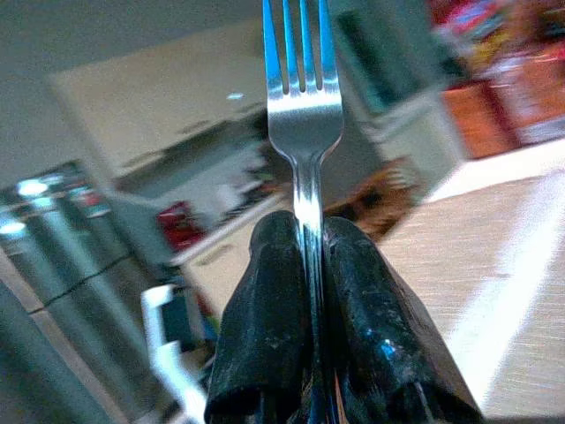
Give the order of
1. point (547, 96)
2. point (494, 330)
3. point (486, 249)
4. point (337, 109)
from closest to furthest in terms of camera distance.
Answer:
1. point (337, 109)
2. point (494, 330)
3. point (486, 249)
4. point (547, 96)

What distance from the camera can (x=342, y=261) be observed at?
0.072 m

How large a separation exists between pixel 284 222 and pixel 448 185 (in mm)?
521

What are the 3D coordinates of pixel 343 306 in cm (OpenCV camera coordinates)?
(1.1, 1.8, 6.5)

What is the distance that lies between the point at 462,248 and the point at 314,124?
287 millimetres

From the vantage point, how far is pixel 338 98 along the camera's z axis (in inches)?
4.46

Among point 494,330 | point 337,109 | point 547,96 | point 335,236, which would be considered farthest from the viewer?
point 547,96

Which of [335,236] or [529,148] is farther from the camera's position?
[529,148]

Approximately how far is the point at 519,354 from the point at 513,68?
381mm

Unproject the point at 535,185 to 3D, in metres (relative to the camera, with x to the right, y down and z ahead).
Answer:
(0.275, -0.022, 0.387)

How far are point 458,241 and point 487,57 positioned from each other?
0.880 ft

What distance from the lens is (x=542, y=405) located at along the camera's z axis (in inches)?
6.32

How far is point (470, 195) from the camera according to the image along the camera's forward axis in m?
0.459

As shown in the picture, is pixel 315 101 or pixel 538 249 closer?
pixel 315 101

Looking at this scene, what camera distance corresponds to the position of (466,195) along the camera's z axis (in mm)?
466

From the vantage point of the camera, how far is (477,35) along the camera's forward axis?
469 mm

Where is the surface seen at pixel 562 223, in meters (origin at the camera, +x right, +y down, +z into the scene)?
(0.231, 0.014, 0.294)

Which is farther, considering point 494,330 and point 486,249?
point 486,249

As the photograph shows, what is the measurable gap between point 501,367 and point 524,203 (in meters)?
0.229

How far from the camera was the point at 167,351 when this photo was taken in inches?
7.75

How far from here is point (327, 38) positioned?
0.123 m

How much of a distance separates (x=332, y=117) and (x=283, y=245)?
0.169 feet

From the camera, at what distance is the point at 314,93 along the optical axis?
0.115 m
